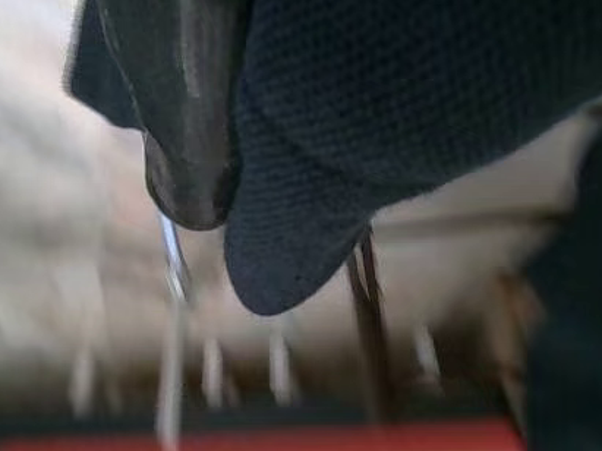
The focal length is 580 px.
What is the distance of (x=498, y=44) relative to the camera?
70 mm

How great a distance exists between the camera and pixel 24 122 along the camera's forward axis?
0.979 m

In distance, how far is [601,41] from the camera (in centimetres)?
6.8

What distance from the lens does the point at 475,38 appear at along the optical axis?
0.070 meters
